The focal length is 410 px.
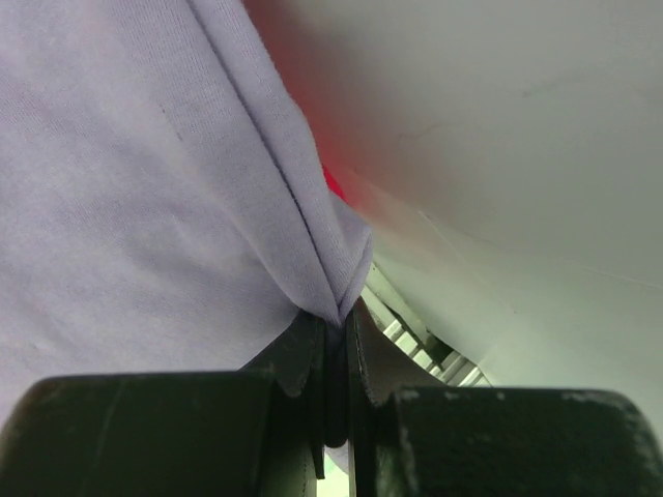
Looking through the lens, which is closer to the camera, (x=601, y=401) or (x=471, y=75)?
(x=601, y=401)

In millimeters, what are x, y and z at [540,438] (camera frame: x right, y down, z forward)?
(15, 14, 31)

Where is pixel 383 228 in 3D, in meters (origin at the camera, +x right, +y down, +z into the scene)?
(0.024, -0.015, 0.223)

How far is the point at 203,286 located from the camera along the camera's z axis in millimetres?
162

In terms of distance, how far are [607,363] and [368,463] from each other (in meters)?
0.123

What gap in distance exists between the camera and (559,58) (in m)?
0.065

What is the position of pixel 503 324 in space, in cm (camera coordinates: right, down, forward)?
(7.9, 3.4, 19.6)

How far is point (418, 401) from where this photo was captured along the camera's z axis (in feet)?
0.107

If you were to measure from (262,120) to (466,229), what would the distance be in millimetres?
78

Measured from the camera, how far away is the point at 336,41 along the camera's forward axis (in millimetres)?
111

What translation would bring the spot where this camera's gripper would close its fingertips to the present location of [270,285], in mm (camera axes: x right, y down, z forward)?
(-25, -6, 5)

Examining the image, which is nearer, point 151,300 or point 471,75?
point 471,75

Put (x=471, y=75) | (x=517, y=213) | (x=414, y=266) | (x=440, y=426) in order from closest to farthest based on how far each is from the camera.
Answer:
1. (x=440, y=426)
2. (x=471, y=75)
3. (x=517, y=213)
4. (x=414, y=266)

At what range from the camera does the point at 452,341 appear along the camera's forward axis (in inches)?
13.01

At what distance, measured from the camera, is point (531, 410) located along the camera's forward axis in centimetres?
3.2

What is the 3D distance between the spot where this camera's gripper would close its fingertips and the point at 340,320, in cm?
2.8

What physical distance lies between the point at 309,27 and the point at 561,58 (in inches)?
2.99

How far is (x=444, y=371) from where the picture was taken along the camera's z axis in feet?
1.154

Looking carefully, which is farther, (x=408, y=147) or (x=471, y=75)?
(x=408, y=147)

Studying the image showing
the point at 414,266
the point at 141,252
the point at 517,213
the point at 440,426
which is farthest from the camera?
the point at 414,266

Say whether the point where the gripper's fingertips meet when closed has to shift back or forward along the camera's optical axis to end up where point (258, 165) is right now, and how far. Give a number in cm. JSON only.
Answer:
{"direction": "back", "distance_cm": 2.8}

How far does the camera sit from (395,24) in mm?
87

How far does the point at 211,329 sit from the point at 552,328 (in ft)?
0.443

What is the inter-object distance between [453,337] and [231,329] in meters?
0.197

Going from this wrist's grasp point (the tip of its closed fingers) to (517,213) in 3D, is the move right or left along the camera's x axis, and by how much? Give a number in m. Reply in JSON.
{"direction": "right", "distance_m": 0.050}

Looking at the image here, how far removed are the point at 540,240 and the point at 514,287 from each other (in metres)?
0.043

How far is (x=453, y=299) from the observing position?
22.9cm
